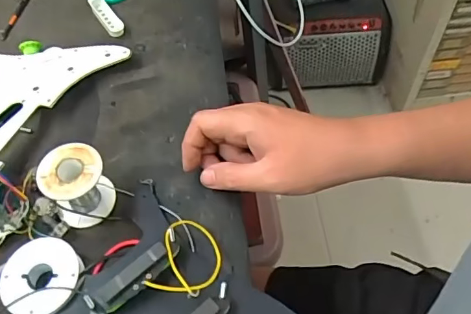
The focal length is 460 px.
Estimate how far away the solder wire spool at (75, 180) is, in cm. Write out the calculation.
Edge pixels: (57, 146), (96, 225)
Real span ≈ 7.6 cm
Span in pixels = √((96 − 57)² + (225 − 146)²) = 88 px
Distance = focal length × real span ÷ span in pixels = 460 × 7.6 ÷ 88 = 39.7 cm
